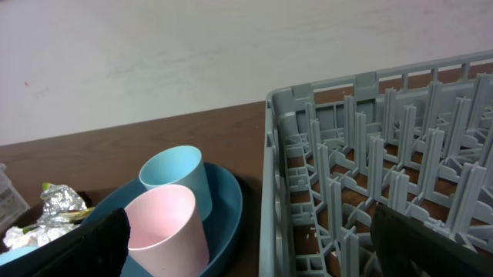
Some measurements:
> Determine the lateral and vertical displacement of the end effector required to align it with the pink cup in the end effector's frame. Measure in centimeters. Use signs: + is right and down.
(-6.1, 9.2)
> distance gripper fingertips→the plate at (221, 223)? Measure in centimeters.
22.7
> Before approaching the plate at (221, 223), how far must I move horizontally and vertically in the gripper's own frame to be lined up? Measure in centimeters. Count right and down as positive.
(-2.9, 15.4)
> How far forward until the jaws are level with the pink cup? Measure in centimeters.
7.1
